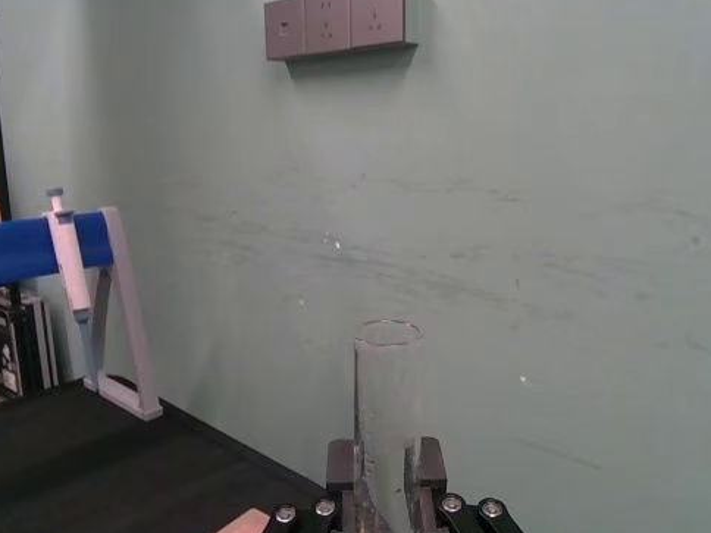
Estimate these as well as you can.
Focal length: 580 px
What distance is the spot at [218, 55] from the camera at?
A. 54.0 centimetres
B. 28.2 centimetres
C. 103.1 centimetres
C
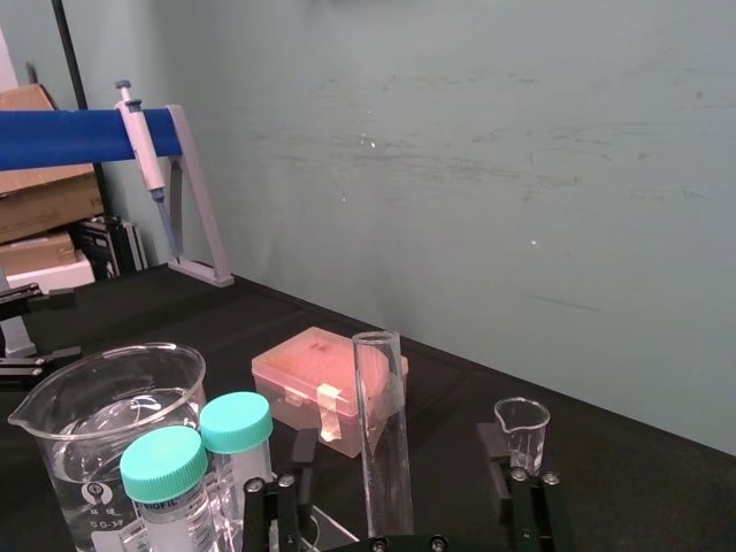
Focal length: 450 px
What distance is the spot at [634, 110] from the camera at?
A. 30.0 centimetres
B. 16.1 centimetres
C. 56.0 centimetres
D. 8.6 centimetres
C
